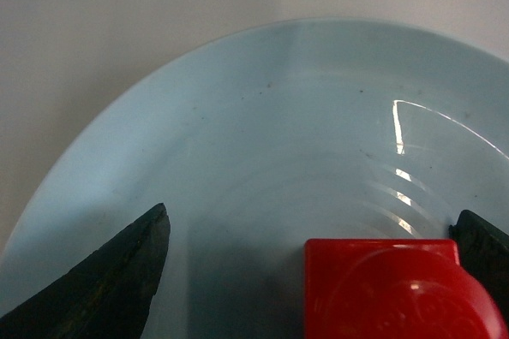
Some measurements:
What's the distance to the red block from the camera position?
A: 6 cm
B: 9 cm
A
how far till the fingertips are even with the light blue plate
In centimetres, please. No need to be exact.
2 cm
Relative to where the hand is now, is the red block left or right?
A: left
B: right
B
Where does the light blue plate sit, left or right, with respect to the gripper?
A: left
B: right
A
